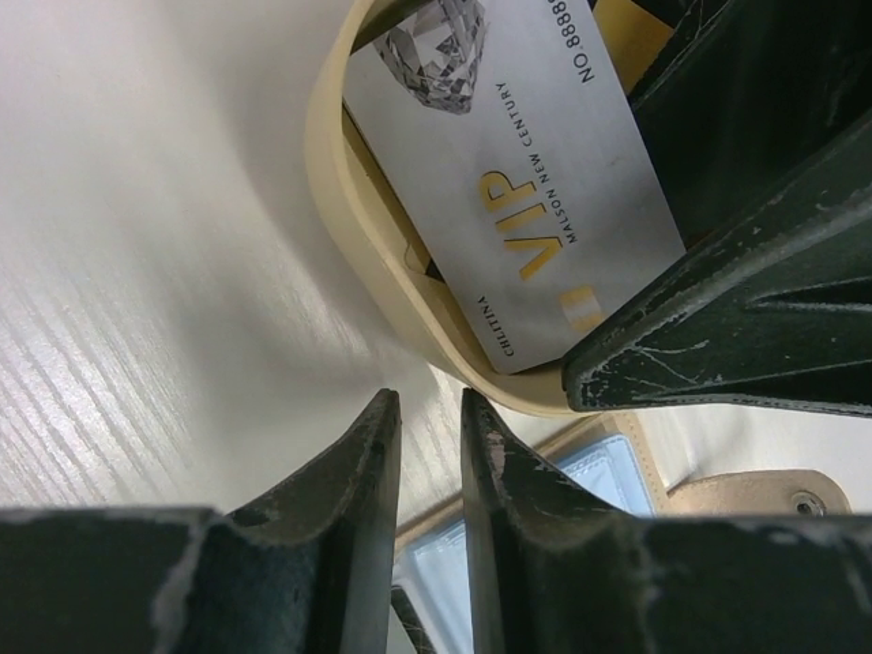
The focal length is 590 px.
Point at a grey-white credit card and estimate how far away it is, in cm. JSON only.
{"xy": [485, 101], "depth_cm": 12.5}
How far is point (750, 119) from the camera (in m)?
0.125
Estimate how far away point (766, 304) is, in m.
0.095
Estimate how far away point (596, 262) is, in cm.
13.5
